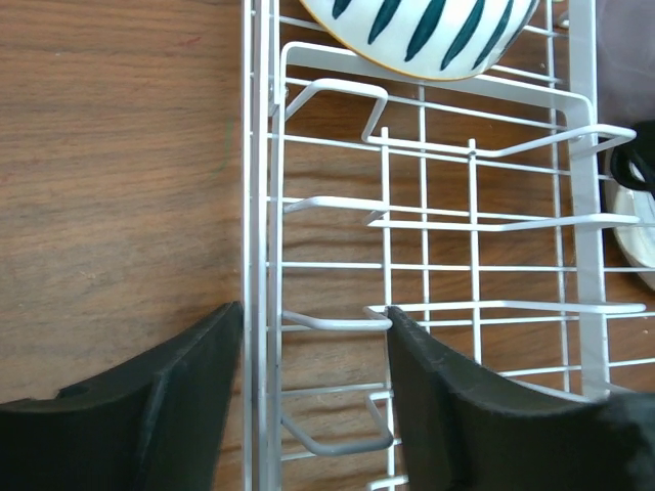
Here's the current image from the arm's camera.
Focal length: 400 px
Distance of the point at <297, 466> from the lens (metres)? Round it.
0.20 metres

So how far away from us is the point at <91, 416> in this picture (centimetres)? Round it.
6 centimetres

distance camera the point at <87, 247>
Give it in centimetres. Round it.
18 centimetres

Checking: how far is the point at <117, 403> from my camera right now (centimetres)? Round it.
6 centimetres

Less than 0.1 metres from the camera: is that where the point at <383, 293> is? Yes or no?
No

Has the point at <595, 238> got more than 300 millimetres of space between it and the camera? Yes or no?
No

